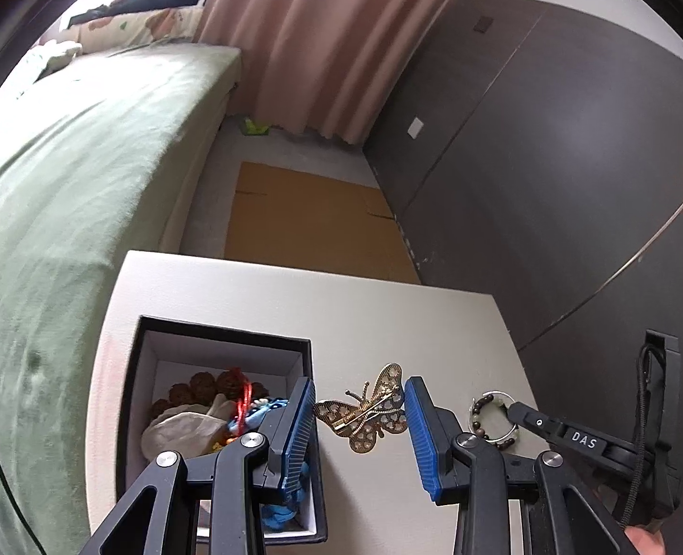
Question: How much larger is the depth of the dark wall at pixel (569,168) than that of the gold butterfly brooch at pixel (363,415)? Answer in millimetres.
Answer: by 419 mm

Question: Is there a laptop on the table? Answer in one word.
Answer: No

Question: Estimate depth: the point at (414,113). Answer in millimetres.
Answer: It's about 1189 mm away.

Question: Check whether the distance from the camera to the black jewelry box at pixel (222,332) exceeds 100 mm. Return a boolean.
Answer: true

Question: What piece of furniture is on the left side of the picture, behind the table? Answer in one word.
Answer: Bed

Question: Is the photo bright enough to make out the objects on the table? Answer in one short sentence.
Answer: Yes, the lighting is bright enough to see the objects on the table clearly.

Question: Based on this photo, what's the distance between the dark wall at pixel (569,168) and the point at (373,428)? Answer in millimetres.
Answer: Close to 774 mm.

